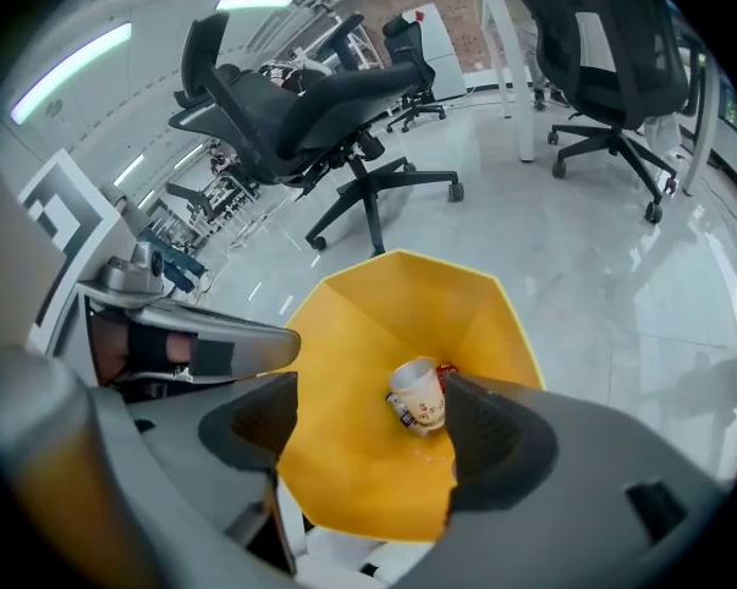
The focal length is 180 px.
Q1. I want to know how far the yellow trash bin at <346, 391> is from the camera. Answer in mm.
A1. 237 mm

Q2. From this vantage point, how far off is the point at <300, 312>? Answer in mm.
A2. 192 mm

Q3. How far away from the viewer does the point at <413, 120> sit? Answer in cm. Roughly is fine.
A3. 145 cm

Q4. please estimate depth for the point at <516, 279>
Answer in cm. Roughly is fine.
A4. 37 cm

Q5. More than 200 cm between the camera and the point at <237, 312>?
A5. no

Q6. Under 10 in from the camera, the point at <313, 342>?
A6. yes

